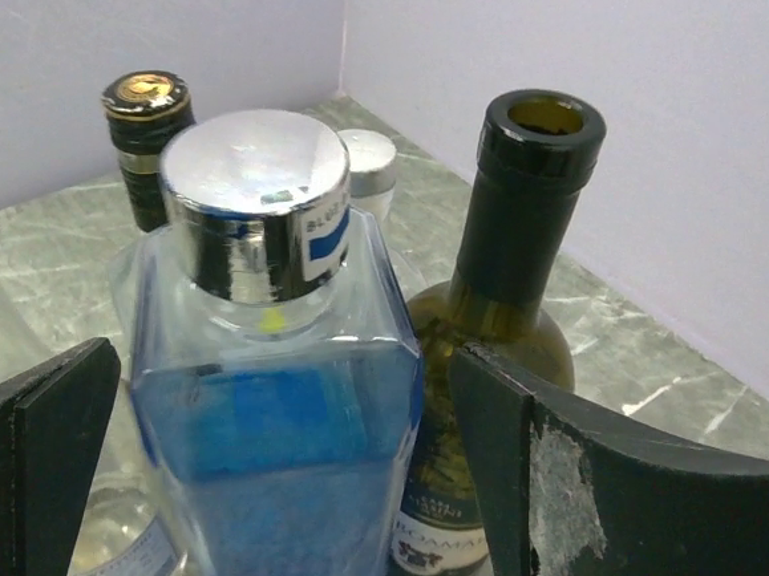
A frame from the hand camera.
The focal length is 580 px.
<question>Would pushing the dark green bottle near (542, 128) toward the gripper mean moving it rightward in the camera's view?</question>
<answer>no</answer>
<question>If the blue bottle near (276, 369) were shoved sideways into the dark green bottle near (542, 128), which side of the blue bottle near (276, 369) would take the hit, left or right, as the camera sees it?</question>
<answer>right</answer>
